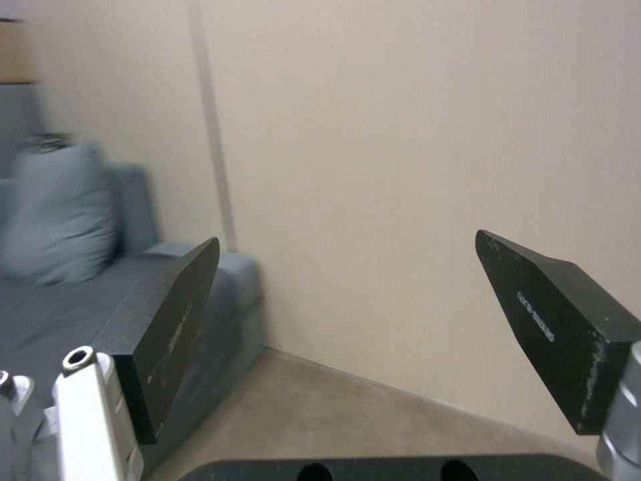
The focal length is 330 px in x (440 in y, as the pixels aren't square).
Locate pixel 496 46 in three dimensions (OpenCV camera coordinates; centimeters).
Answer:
(29.4, -24.5, 54.3)

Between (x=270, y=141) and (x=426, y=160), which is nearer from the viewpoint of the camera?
(x=426, y=160)

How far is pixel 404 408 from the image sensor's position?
0.92 m

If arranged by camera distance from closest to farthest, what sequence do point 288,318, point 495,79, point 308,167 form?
point 495,79 → point 308,167 → point 288,318

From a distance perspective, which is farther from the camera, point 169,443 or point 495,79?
point 169,443

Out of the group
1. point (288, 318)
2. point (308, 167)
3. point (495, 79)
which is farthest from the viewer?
point (288, 318)

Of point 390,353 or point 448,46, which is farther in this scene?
point 390,353

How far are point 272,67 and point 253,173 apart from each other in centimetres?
25.8

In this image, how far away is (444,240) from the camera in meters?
0.75

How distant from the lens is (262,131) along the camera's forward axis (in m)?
0.89

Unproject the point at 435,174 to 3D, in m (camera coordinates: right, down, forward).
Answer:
(0.243, -0.106, 0.693)

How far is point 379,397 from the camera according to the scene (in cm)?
97.6

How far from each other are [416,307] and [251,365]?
62.3 cm

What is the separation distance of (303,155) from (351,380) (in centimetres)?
56.3

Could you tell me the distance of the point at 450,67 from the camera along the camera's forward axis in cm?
59.1

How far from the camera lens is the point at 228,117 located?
36.86 inches

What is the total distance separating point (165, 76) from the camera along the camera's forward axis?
3.277ft

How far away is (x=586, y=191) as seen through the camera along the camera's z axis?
1.849ft

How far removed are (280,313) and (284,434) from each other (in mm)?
325

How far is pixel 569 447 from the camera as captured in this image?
0.76 m

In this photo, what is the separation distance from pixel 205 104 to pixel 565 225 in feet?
3.02

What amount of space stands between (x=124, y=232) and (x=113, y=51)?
1.647ft

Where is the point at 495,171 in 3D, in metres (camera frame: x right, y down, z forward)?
(0.337, -0.100, 0.628)
